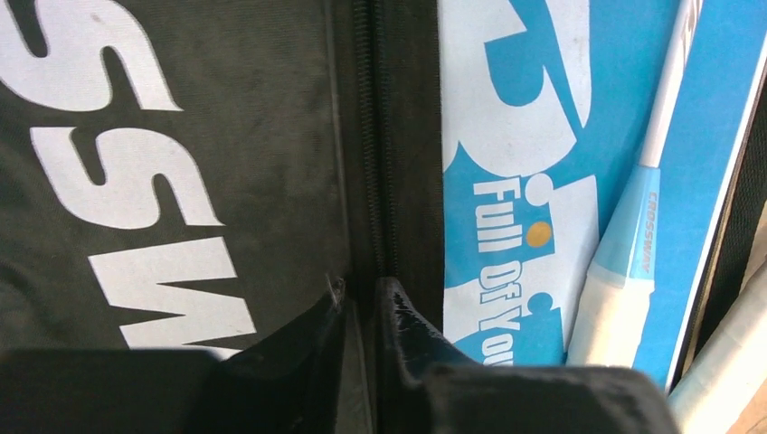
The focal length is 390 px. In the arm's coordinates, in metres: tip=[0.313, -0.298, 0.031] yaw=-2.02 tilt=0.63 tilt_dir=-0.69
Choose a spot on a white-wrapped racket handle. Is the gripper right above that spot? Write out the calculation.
White-wrapped racket handle: at (717, 388)
Where the gripper would land: (367, 281)
Gap right in the image ≈ 0.171 m
Gap up in the image ≈ -0.064 m
Image right, in the arm's axes = (cos(yaw), sin(yaw)) = (cos(-2.02), sin(-2.02)) = (-0.434, -0.901)
Image up, in the arm's axes = (-sin(yaw), cos(yaw)) = (0.901, -0.434)
Move = gap right · image right + gap up · image up = 0.171 · (-0.434, -0.901) + (-0.064) · (0.901, -0.434) = (-0.132, -0.126) m
Goal = tip + move = (0.313, -0.298) + (-0.132, -0.126) = (0.181, -0.424) m
Distance to move = √((-0.132)² + (-0.126)²) = 0.182 m
Lined up (within 0.02 m)? 0.182 ≥ 0.02, so no
